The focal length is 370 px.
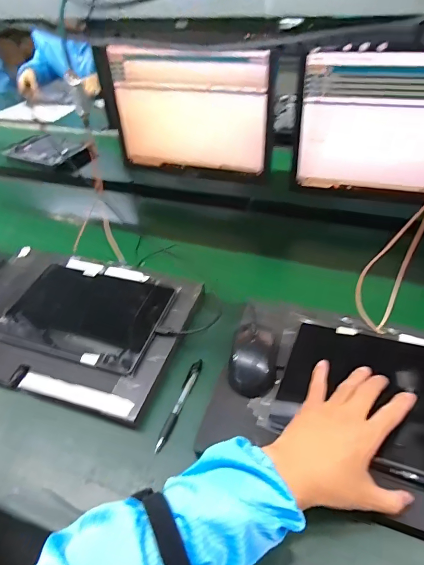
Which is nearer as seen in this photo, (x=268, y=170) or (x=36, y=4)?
(x=36, y=4)

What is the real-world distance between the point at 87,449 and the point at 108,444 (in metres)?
0.026

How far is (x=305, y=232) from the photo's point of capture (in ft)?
2.856

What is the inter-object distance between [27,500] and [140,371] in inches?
7.71

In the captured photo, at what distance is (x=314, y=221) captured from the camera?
2.787 ft

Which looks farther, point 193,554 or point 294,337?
point 294,337

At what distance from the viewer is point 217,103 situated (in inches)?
29.83

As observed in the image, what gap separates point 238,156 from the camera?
0.819m

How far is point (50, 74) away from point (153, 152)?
3.600 feet

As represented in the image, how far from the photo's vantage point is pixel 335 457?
361 millimetres

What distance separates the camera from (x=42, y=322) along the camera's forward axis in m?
0.594

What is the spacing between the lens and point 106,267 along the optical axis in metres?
0.664

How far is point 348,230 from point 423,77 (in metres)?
0.311

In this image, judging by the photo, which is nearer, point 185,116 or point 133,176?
point 185,116

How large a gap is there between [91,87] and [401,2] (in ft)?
4.804

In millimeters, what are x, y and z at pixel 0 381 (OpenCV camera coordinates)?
(-309, 144, 543)

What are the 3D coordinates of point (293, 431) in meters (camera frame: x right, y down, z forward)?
(0.085, 0.155, 0.387)

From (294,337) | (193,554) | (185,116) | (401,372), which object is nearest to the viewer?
(193,554)

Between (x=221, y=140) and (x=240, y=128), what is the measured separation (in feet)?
0.184

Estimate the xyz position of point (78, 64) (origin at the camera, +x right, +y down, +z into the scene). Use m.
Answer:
(-0.553, -0.905, 1.539)

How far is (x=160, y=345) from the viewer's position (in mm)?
549

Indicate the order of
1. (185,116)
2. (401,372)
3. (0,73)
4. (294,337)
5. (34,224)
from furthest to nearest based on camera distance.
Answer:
(0,73) > (34,224) > (185,116) > (401,372) > (294,337)

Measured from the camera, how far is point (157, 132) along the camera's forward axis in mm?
857
